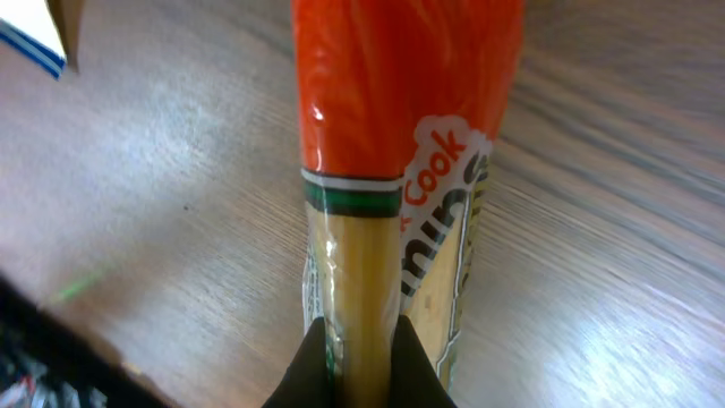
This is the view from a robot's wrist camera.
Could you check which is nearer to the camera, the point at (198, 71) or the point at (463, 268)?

point at (463, 268)

